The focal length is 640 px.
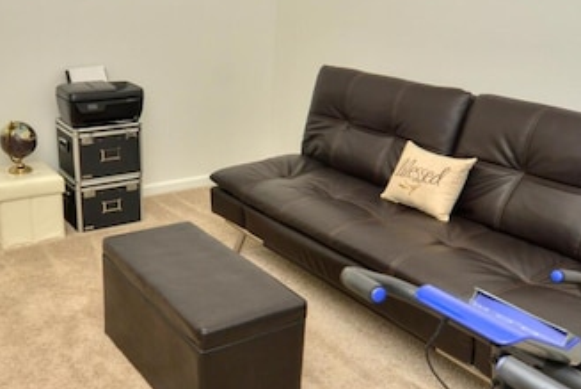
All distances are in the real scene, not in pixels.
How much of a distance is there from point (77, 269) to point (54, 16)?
144 centimetres

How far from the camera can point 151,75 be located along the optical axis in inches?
154

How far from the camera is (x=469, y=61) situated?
3.30 meters

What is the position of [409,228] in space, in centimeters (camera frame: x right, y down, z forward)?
(48, 14, 275)

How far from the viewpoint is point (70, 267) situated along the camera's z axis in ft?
10.2

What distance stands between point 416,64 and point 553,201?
1182 millimetres

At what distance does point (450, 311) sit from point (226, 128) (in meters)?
3.44

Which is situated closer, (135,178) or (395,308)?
(395,308)

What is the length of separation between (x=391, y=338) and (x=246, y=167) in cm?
115

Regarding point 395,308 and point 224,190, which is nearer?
point 395,308

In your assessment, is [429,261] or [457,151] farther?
[457,151]

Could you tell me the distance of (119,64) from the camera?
377 cm

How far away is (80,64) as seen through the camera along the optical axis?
3624 millimetres

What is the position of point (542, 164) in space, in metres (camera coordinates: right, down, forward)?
(0.99, -0.12, 2.74)

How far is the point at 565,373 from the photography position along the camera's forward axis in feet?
3.80

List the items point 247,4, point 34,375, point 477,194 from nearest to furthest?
point 34,375 < point 477,194 < point 247,4

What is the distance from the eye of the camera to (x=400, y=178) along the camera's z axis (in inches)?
120

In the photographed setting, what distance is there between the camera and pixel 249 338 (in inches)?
77.6

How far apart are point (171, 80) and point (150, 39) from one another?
29cm

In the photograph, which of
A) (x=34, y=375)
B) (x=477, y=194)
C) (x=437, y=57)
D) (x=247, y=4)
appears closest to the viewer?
(x=34, y=375)

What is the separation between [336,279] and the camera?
270 centimetres

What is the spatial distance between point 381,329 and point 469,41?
1.48m

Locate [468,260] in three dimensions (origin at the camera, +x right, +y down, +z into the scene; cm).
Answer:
(65, 25, 249)
